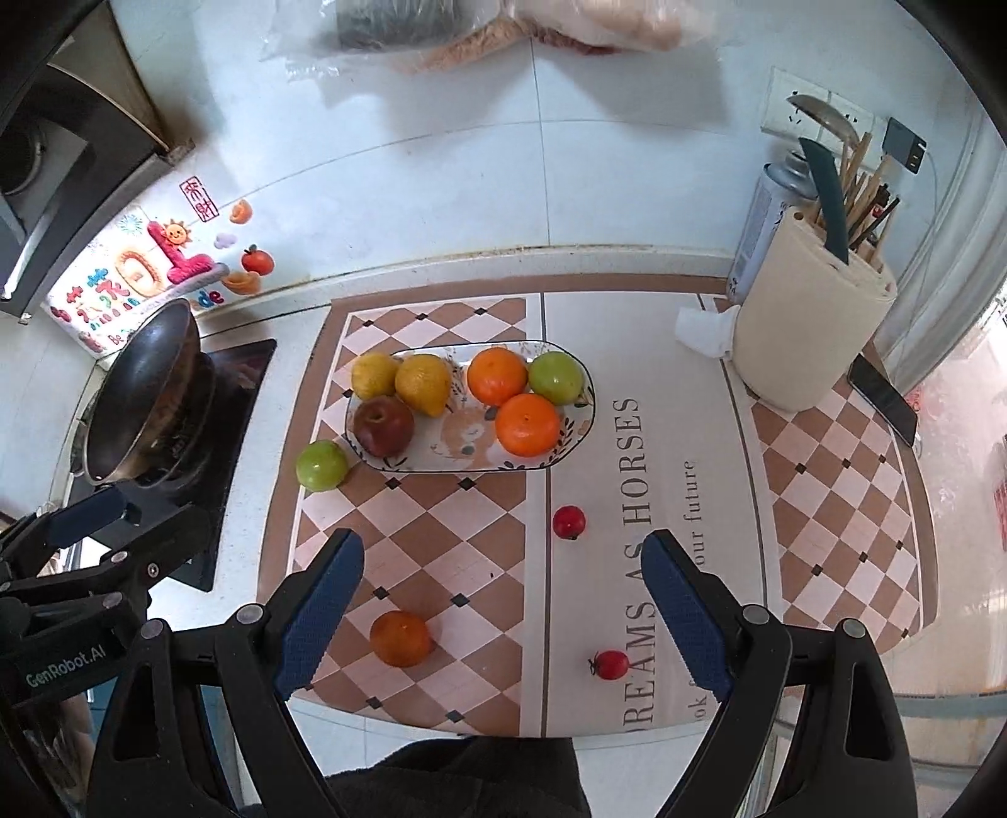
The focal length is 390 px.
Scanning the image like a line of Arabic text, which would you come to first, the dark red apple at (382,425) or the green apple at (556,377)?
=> The green apple
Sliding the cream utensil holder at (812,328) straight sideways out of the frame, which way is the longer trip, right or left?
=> Left
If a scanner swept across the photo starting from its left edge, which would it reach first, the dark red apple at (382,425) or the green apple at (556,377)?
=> The dark red apple
